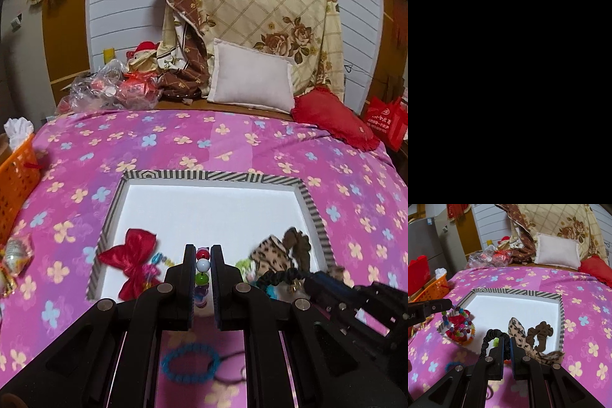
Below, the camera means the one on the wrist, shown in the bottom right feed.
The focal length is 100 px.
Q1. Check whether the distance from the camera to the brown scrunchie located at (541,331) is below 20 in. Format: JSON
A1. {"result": true}

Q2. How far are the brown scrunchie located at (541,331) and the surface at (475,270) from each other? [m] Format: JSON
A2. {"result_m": 0.745}

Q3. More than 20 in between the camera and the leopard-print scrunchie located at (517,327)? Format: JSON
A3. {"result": false}

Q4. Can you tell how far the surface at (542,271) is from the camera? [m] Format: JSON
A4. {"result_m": 0.497}

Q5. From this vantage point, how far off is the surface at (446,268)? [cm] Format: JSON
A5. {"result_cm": 111.0}

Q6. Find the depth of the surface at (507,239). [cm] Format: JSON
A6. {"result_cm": 86.2}

